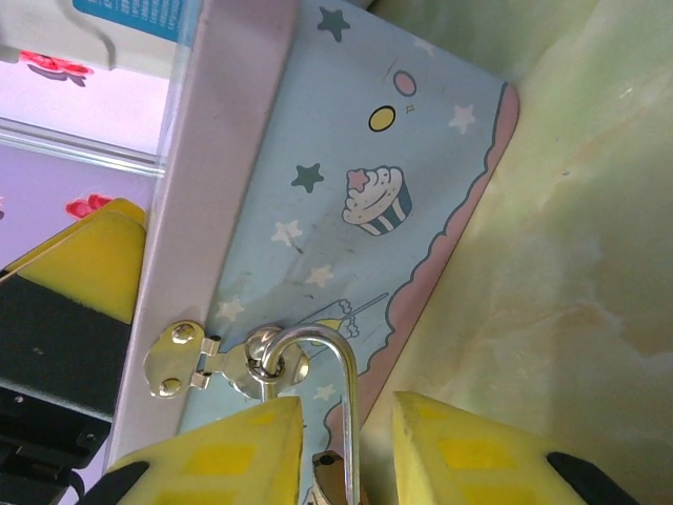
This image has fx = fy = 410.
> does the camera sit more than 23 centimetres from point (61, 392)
no
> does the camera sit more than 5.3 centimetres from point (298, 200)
yes
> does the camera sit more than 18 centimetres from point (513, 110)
no
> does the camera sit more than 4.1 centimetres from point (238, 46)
yes
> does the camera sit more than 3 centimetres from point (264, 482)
yes
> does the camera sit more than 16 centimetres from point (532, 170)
no
